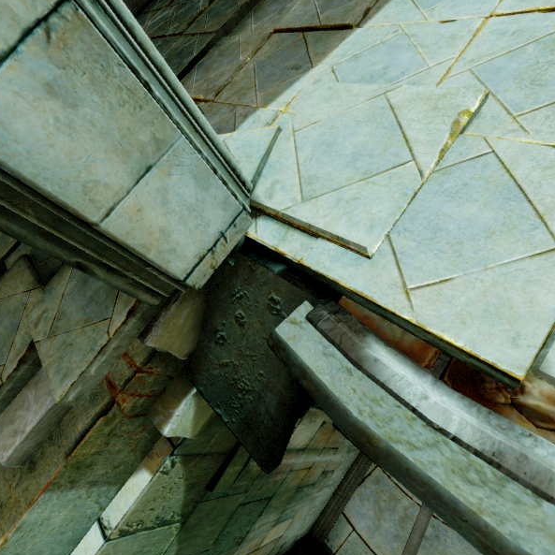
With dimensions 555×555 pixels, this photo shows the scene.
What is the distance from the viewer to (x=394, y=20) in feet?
6.61

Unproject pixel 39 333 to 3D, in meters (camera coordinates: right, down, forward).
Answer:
(-1.49, 0.35, 1.94)

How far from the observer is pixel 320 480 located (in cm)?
597

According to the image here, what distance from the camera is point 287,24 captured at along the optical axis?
2.60m

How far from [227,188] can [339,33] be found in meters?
1.81

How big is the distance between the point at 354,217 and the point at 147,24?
17.5 ft

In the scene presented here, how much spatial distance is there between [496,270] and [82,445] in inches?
94.0

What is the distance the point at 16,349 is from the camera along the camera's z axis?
2.00 meters

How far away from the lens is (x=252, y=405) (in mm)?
1676

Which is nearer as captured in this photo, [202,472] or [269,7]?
[202,472]

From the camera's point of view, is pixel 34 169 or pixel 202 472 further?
pixel 202 472

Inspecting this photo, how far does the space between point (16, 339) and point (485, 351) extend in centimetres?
263

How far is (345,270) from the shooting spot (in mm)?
1235

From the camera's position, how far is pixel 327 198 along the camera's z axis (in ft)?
4.63

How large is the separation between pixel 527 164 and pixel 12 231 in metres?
1.86

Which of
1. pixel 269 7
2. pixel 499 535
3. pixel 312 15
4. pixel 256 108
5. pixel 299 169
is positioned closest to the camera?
pixel 499 535

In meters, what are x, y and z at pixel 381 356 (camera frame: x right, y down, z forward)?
(0.38, 0.29, 1.08)

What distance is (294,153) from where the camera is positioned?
65.9 inches

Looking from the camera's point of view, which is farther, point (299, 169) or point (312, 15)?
point (312, 15)

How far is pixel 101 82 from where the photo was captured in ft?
2.89

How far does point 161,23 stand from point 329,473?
8.37 m

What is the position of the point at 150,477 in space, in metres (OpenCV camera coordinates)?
(-0.93, 1.47, 2.25)

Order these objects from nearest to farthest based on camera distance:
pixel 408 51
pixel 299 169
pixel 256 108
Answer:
pixel 299 169
pixel 408 51
pixel 256 108
